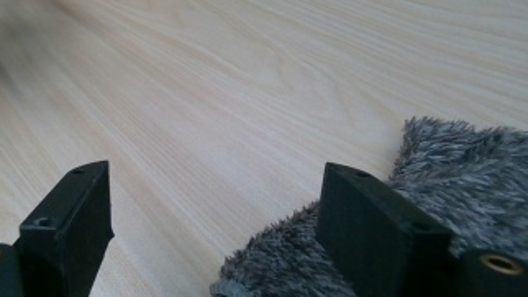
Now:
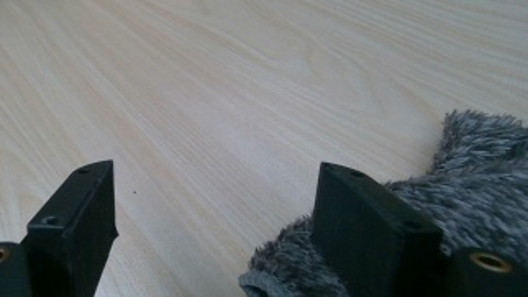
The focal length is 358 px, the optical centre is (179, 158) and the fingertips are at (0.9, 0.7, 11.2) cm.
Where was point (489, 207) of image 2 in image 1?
[441, 210]
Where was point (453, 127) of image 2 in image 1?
[411, 133]
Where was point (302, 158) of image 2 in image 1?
[273, 167]
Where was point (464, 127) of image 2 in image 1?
[421, 133]
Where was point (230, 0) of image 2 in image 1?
[204, 13]
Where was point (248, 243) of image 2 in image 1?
[220, 252]
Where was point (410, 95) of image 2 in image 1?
[375, 103]
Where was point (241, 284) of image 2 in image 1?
[212, 293]
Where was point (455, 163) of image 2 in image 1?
[413, 168]
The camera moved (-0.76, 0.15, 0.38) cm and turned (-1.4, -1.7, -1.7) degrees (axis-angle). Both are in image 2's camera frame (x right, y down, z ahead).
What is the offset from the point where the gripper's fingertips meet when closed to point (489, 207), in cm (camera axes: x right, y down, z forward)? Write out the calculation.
Same point in image 1: (441, 210)
Lens distortion: small
Without the rotation = (441, 210) rotated by (1.4, 1.7, 1.7) degrees = (455, 210)
Parallax in x = 455 - 489 = -34 px
Pixels from centre = 455 - 179 = 276 px
Depth = (focal length * move right - pixels from centre * move ahead) / parallax = (358 * (-0.76) - 276 * 0.38) / (-34) = (-272.08 - 104.88) / (-34) = -376.96 / (-34) = 11.1 cm
Right of the camera = (x - centre x) * depth / focal length = (489 - 179) * 11.1 / 358 = 9.6 cm
Down from the camera = (y - centre y) * depth / focal length = (207 - 158) * 11.1 / 358 = 1.5 cm
From the fingertips = (right, down, depth) - fingertips = (9.6, 1.5, 11.1) - (0.9, 0.7, 11.2) = (8.7, 0.8, -0.1) cm
If I closed now, would that point be between the fingertips? no
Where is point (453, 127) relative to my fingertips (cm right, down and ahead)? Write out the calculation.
Same point in image 1: (411, 133)
Lens distortion: small, but the parallax is too slight for a reliable depth
Depth by eye ≈ 14.2 cm
Right of the camera = (x - centre x) * depth / focal length = (453 - 179) * 14.2 / 358 = 10.9 cm
Down from the camera = (y - centre y) * depth / focal length = (127 - 158) * 14.2 / 358 = -1.2 cm
From the fingertips = (right, down, depth) - fingertips = (10.9, -1.2, 14.2) - (0.9, 0.7, 11.2) = (10.0, -1.9, 3.0) cm
If I closed now, would that point be between the fingertips? no
